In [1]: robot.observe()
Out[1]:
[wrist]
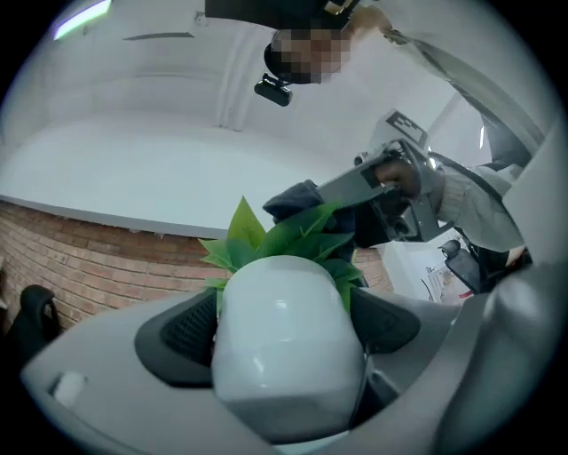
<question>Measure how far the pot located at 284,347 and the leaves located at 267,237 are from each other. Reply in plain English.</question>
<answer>I'd say 7.7 cm.</answer>
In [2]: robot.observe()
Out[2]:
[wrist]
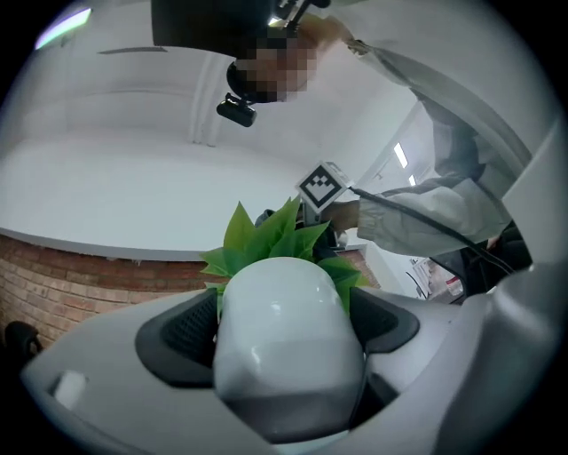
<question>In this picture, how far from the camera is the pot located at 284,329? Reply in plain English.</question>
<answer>Its depth is about 5.8 cm.</answer>
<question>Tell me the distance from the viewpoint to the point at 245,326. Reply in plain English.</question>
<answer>I'd estimate 6.2 cm.</answer>
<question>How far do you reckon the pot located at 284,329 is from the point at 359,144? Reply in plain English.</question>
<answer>Best guess: 224.0 cm.</answer>
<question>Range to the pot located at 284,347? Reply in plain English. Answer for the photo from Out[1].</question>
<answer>4.8 cm.</answer>
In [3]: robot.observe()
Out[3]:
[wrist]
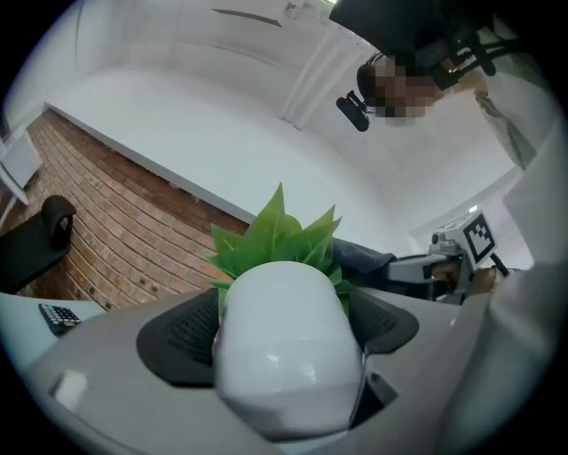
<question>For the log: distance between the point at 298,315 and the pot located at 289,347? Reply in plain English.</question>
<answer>The distance is about 1.7 cm.</answer>
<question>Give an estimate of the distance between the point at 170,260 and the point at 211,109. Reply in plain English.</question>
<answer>Looks like 115.9 cm.</answer>
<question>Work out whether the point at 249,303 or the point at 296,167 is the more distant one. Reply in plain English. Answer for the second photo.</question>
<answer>The point at 296,167 is further away.</answer>
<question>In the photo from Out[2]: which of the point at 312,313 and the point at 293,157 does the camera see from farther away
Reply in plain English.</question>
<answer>The point at 293,157 is the more distant one.</answer>
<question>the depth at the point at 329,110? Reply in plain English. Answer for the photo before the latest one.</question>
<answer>It's 155.7 cm away.</answer>
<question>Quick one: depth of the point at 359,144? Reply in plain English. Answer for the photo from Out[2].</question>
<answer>That's 159.1 cm.</answer>
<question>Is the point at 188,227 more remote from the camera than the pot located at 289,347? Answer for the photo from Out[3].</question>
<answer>yes</answer>
